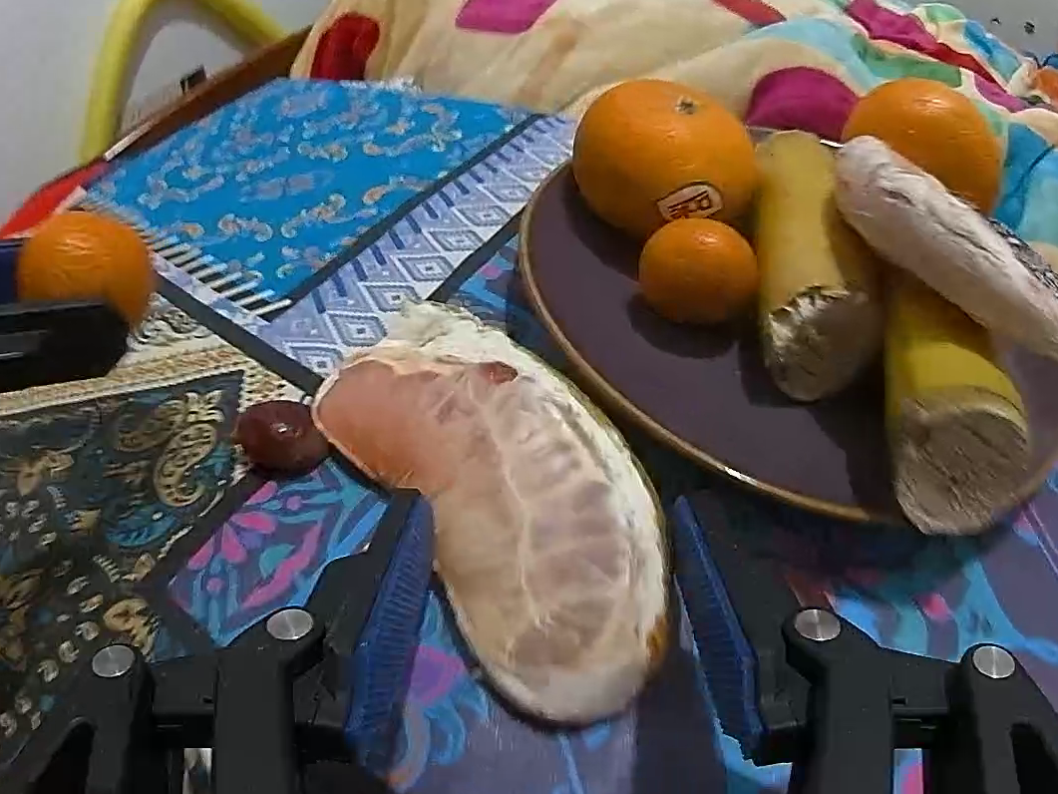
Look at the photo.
If I nudge the small dark red fruit @ (280, 434) away from the peeled pomelo segment, which way does it travel in the photo, right or left?
left

If the small dark red fruit @ (280, 434) were pushed directly toward the centre of the photo, which way would it move in the image, right or left?
right

After swapping the positions of the small mandarin @ (696, 267) and the peeled pomelo segment in an editor, which side of the peeled pomelo segment is the small mandarin @ (696, 267) on, right or left?
left

